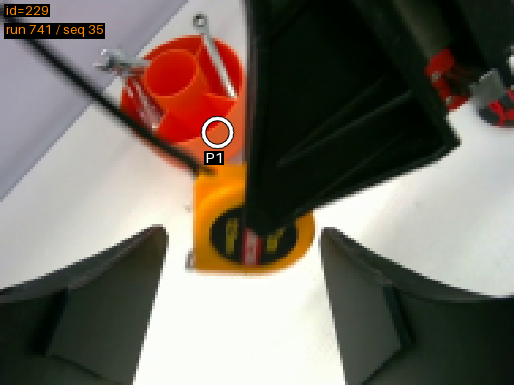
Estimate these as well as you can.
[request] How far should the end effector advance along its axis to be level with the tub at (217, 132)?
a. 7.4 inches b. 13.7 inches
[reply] a. 7.4 inches
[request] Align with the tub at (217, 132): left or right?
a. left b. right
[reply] a. left
